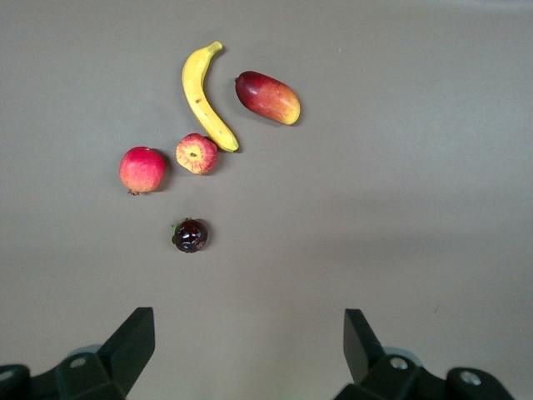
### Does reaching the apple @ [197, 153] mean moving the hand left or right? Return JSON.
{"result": "left"}

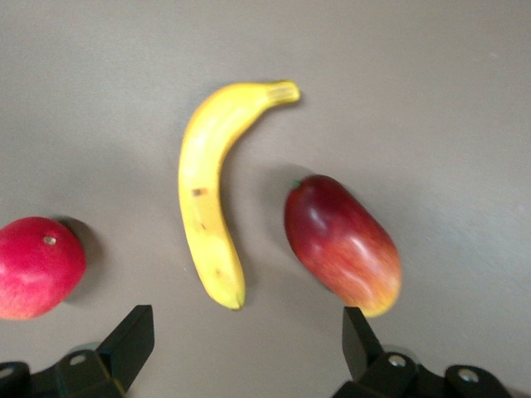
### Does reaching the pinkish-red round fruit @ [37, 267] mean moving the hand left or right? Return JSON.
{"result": "left"}

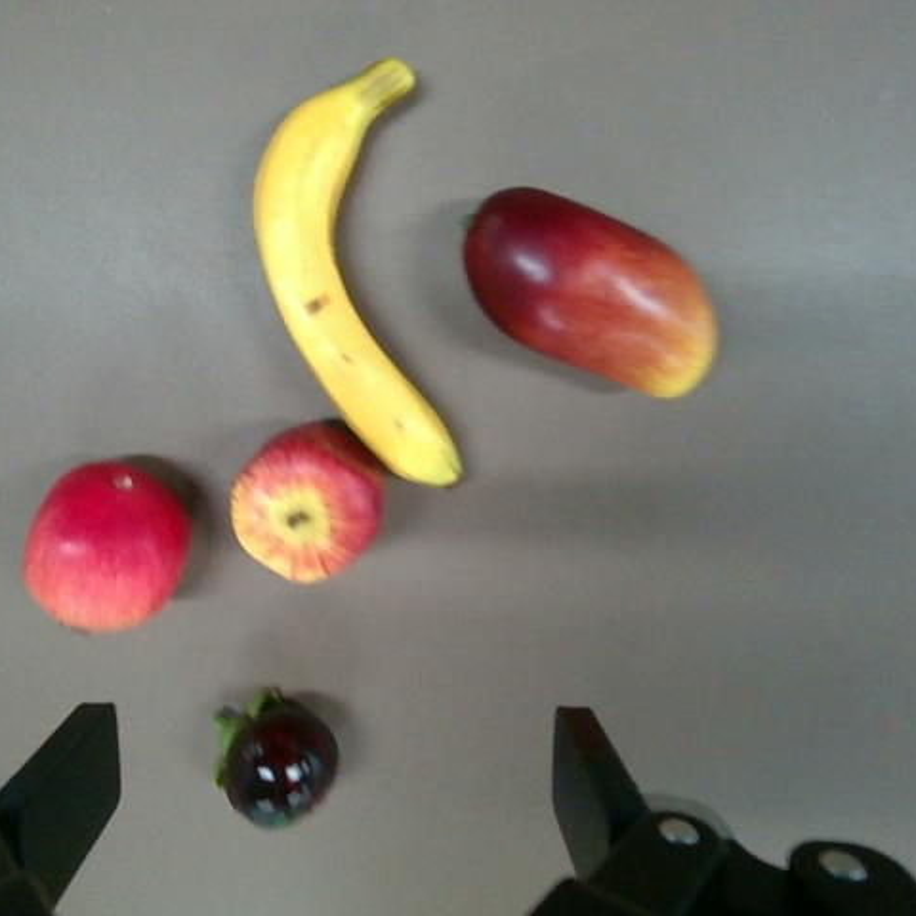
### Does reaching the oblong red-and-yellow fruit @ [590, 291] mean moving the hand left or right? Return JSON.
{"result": "right"}

